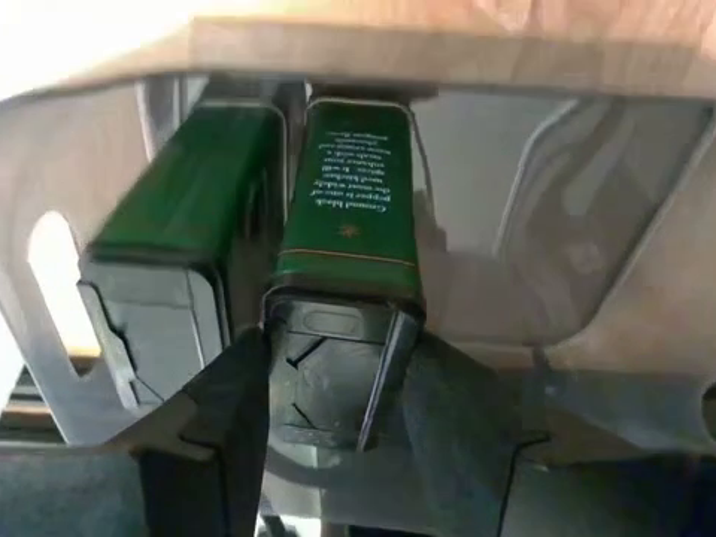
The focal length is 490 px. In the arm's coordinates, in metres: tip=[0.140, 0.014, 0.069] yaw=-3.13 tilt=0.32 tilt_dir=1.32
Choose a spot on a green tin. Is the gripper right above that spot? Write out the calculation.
Green tin: pixel (346, 209)
Where the gripper would land: (332, 357)
Error right in the image: about 0.002 m
Error up in the image: about 0.029 m
Image right, in the arm's axes = (cos(yaw), sin(yaw)) = (cos(-3.13), sin(-3.13)) = (-1.000, -0.012)
Image up, in the arm's axes = (-sin(yaw), cos(yaw)) = (0.012, -1.000)
Move = error right * image right + error up * image up = 0.002 * (-1.000, -0.012) + 0.029 * (0.012, -1.000) = (-0.002, -0.029) m
New position = tip + move = (0.140, 0.014) + (-0.002, -0.029) = (0.138, -0.015) m
Distance to move = sqrt((-0.002)^2 + (-0.029)^2) = 0.029 m
Lined up (within 0.02 m)? 0.029 >= 0.02, so no
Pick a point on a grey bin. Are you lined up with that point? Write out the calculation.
Grey bin: pixel (582, 255)
Where the gripper would land: (332, 357)
Error right in the image: about 0.093 m
Error up in the image: about -0.022 m (measured parallel to the ground, though from here the point appears above the landing spot)
Image right, in the arm's axes = (cos(yaw), sin(yaw)) = (cos(-3.13), sin(-3.13)) = (-1.000, -0.012)
Image up, in the arm's axes = (-sin(yaw), cos(yaw)) = (0.012, -1.000)
Move = error right * image right + error up * image up = 0.093 * (-1.000, -0.012) + (-0.022) * (0.012, -1.000) = (-0.093, 0.021) m
New position = tip + move = (0.140, 0.014) + (-0.093, 0.021) = (0.047, 0.035) m
Distance to move = sqrt((-0.093)^2 + 0.021^2) = 0.095 m
Lined up (within 0.02 m)? 0.095 >= 0.02, so no
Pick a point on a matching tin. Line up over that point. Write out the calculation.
Matching tin: pixel (185, 202)
Where the gripper would land: (332, 357)
Error right in the image: about -0.034 m
Error up in the image: about 0.029 m
Image right, in the arm's axes = (cos(yaw), sin(yaw)) = (cos(-3.13), sin(-3.13)) = (-1.000, -0.012)
Image up, in the arm's axes = (-sin(yaw), cos(yaw)) = (0.012, -1.000)
Move = error right * image right + error up * image up = -0.034 * (-1.000, -0.012) + 0.029 * (0.012, -1.000) = (0.034, -0.029) m
New position = tip + move = (0.140, 0.014) + (0.034, -0.029) = (0.174, -0.015) m
Distance to move = sqrt(0.034^2 + (-0.029)^2) = 0.045 m
Lined up already (within 0.02 m)? 0.045 >= 0.02, so no
